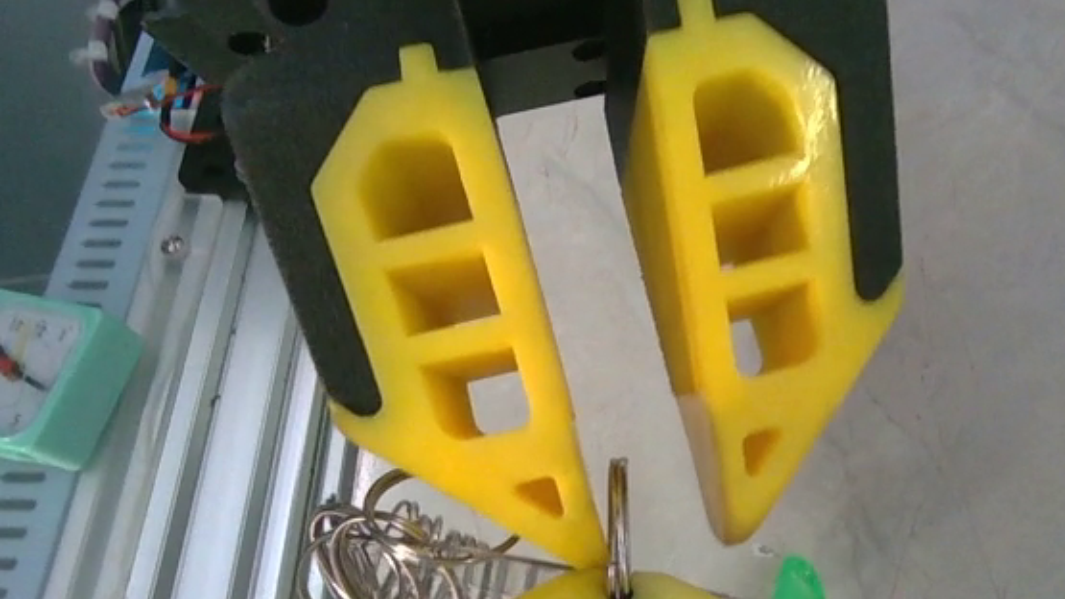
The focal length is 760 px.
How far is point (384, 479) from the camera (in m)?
0.292
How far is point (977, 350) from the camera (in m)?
0.331
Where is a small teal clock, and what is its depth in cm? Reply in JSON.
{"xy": [70, 358], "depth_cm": 28.9}
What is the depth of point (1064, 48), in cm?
40.5
